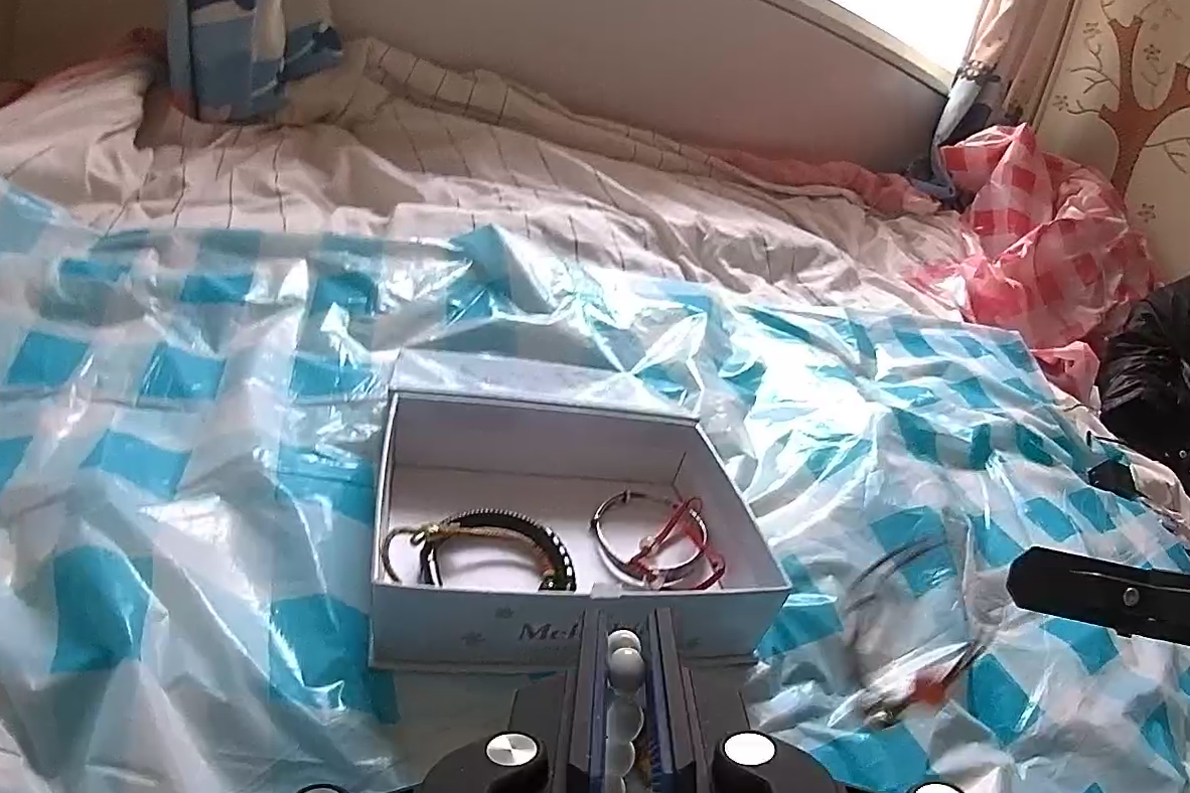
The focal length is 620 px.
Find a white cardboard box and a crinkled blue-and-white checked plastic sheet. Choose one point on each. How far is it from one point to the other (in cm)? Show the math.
White cardboard box: pixel (455, 450), depth ≈ 33.8 cm
Crinkled blue-and-white checked plastic sheet: pixel (97, 464), depth ≈ 22.1 cm
Difference in the image plane ≈ 16.0 cm
Depth difference = 33.8 - 22.1 = 11.7 cm
Total distance = sqrt(difference in the image plane^2 + depth difference^2) = sqrt(16.0^2 + 11.7^2) = 19.8 cm
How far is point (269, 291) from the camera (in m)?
0.424
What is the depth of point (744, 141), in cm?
108.1
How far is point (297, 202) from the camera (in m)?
0.538
